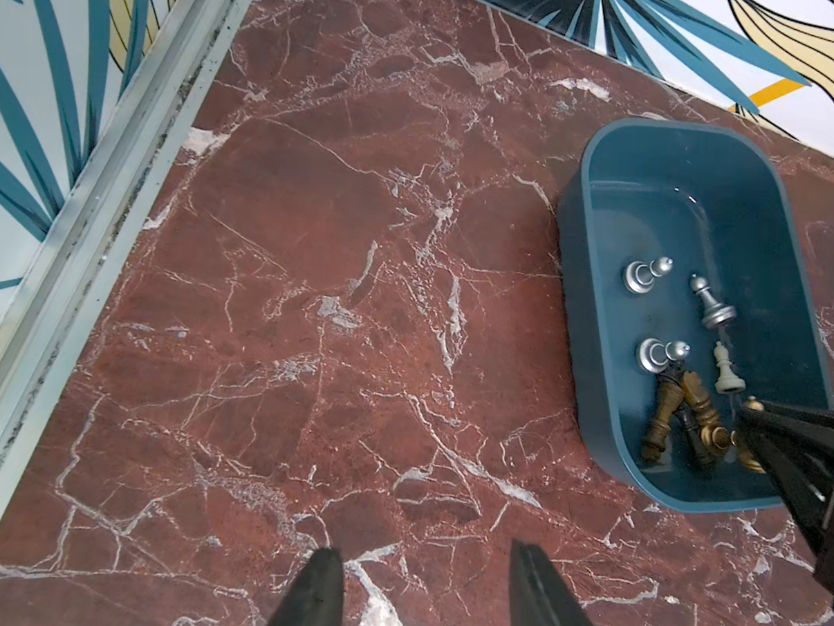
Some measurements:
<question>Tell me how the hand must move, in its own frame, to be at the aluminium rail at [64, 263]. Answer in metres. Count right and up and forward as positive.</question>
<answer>(-0.252, -0.036, 0.239)</answer>
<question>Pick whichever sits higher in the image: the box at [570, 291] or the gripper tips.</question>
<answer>The box at [570, 291].</answer>
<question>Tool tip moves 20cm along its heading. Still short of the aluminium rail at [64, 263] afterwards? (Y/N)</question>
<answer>Y.</answer>
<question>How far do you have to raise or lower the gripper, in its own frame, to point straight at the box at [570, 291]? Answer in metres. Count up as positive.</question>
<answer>-0.057</answer>
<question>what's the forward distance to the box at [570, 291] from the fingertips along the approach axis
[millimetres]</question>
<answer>240</answer>
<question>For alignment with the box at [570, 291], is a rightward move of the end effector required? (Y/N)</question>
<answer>Y.</answer>
